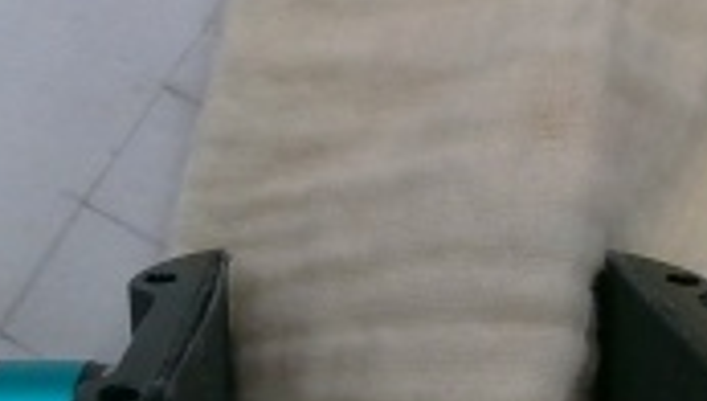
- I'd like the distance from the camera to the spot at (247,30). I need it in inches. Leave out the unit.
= 4.0
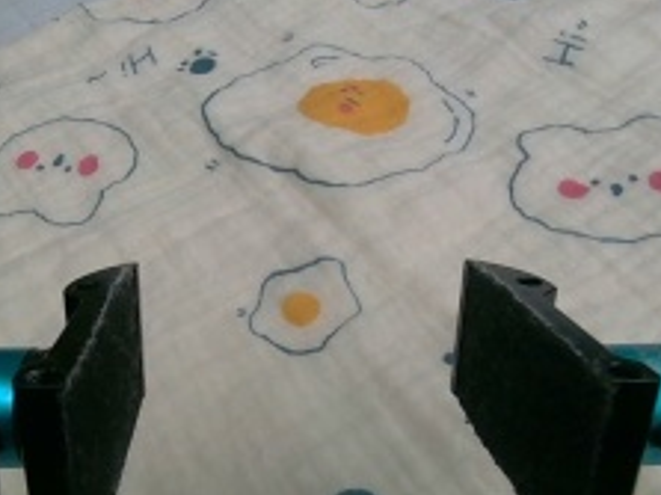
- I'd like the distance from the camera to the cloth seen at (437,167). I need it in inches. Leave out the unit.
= 7.9
